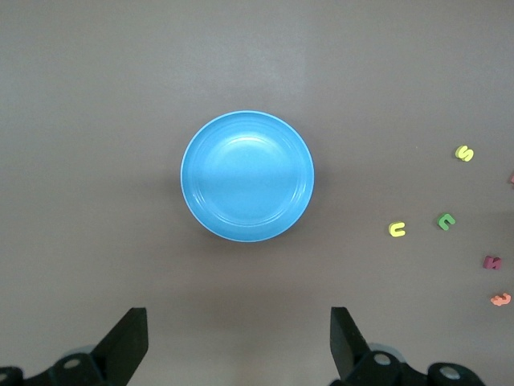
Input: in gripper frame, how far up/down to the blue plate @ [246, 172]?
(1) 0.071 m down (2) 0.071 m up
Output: 2
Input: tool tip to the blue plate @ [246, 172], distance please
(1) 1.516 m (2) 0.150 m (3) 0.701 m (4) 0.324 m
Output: 4
